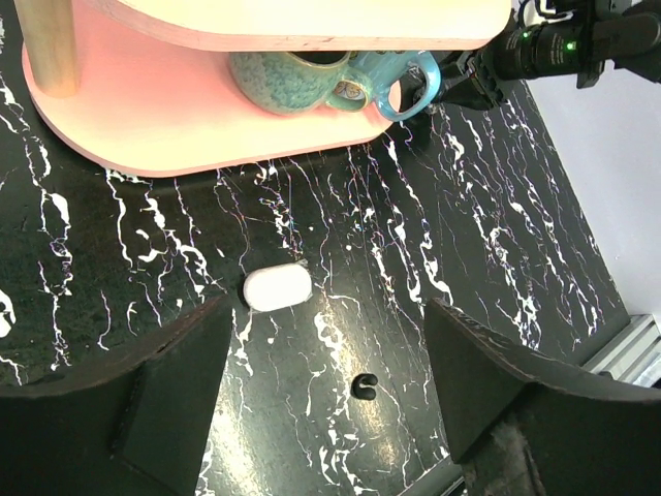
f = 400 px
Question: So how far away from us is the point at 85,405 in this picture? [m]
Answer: 0.060

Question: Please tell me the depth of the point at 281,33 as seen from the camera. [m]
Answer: 0.231

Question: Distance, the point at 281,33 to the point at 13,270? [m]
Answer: 0.262

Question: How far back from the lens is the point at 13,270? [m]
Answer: 0.300

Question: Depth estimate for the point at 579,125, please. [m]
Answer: 0.739

